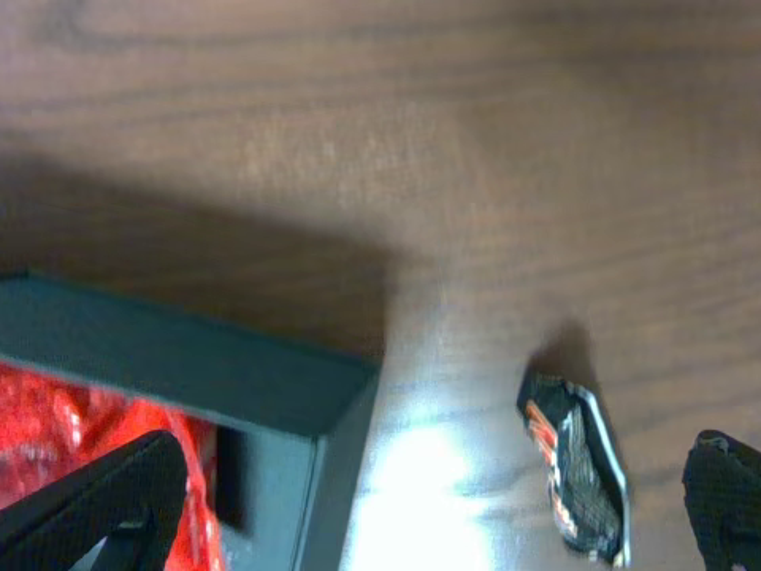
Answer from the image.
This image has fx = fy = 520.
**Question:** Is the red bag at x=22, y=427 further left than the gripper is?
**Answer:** yes

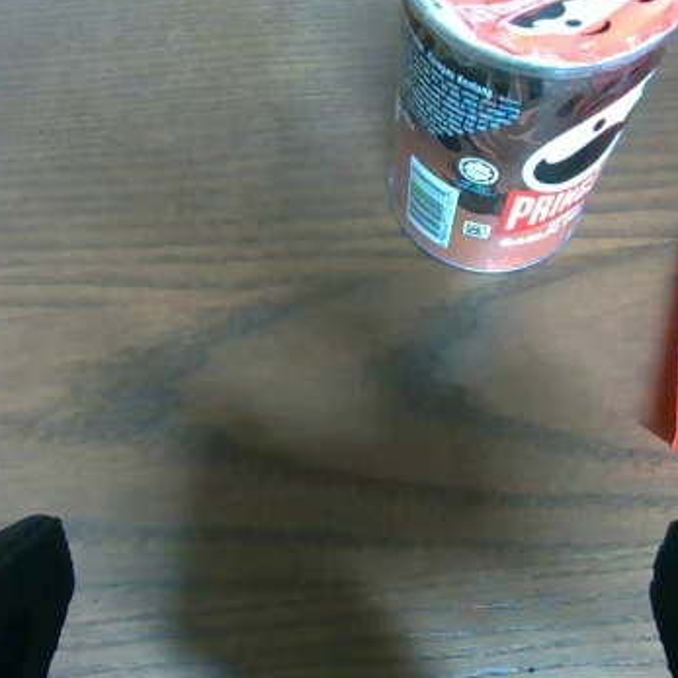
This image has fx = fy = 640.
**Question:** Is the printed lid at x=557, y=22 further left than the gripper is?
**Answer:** no

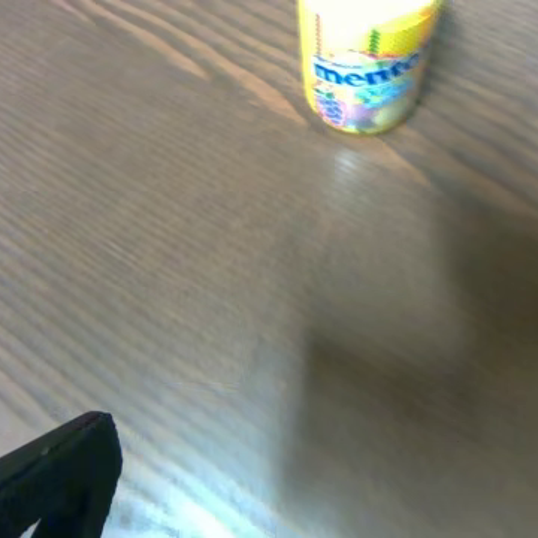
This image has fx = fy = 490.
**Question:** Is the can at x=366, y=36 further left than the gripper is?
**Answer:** no

